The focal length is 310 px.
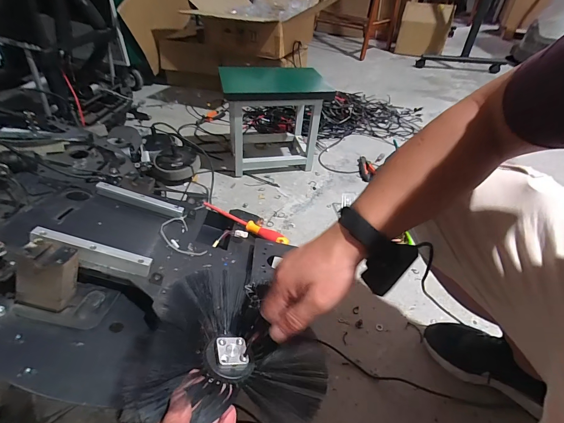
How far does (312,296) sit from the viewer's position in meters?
0.320

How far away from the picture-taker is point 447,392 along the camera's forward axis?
1.933 ft

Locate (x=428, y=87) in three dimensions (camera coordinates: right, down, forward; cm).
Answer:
(92.1, -77.8, 195.2)

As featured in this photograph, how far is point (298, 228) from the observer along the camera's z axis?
0.918 m

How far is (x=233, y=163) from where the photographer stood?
1.138 m

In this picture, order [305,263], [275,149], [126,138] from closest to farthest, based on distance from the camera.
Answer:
[305,263] → [126,138] → [275,149]

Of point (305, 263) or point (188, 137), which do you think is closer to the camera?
point (305, 263)

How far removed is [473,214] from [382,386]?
1.265ft

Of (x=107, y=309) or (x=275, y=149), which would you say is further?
(x=275, y=149)

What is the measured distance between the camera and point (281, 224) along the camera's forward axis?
92.9 cm

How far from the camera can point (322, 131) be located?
4.443 feet

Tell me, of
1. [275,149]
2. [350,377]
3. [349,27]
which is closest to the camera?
[350,377]

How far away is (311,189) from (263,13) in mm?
1029

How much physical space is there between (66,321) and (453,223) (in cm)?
56.2

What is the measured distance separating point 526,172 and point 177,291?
1.601ft

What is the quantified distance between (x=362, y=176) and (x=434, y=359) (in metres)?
0.659

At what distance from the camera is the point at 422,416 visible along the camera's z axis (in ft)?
1.846

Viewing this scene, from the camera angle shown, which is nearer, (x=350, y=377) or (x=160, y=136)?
(x=350, y=377)

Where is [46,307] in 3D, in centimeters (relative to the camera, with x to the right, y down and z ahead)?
(-34.0, 13.9, 45.0)

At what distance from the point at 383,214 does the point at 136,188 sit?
0.571 meters

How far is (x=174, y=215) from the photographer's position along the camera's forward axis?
27.06 inches

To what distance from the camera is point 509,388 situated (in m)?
0.558

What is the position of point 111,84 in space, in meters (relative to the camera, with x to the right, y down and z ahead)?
(-0.751, -0.562, 1.373)
